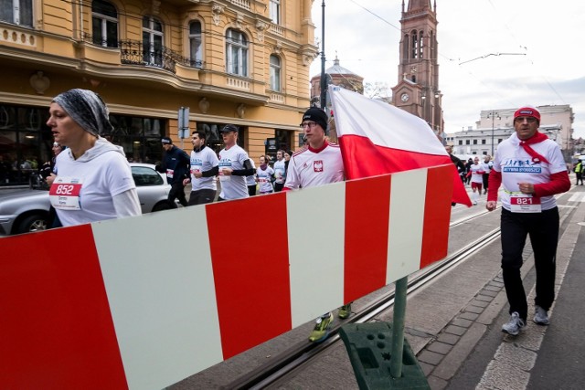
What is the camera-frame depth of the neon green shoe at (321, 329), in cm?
332.2
